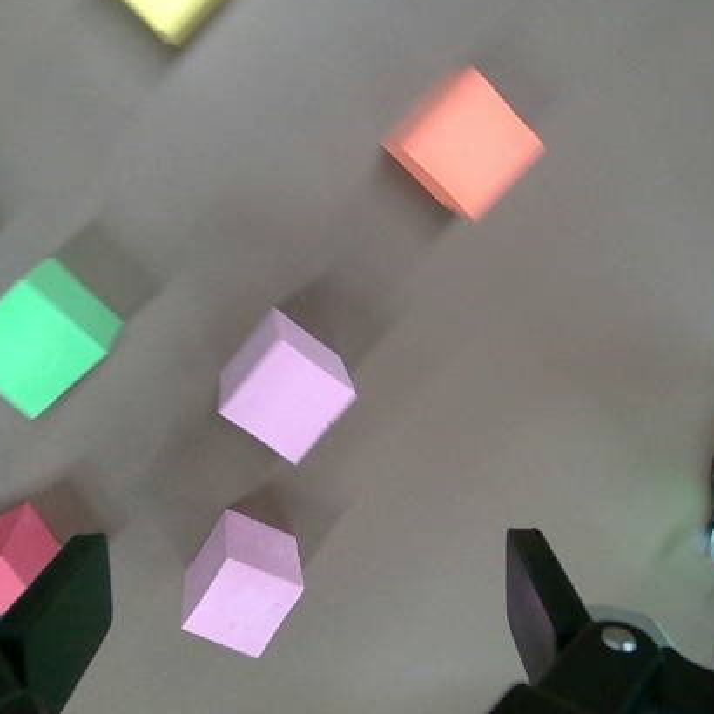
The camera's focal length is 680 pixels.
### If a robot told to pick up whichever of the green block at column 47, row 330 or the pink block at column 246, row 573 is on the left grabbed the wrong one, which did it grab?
The pink block

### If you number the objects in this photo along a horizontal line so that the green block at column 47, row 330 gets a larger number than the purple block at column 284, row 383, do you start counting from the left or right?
Right

